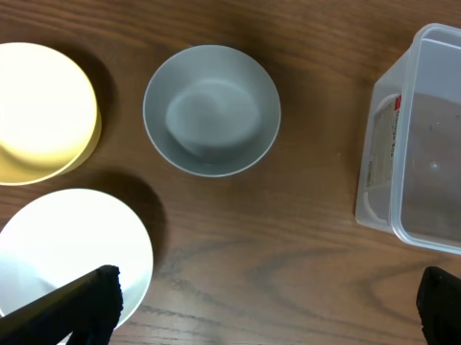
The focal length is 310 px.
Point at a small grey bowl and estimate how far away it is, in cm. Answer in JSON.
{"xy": [210, 99], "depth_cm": 32.0}
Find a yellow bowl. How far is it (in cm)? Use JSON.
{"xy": [27, 113], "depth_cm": 29.3}
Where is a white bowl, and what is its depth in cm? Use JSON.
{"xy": [76, 231], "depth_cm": 28.6}
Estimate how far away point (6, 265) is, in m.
0.248
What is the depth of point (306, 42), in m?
0.345
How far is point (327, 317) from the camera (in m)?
0.313
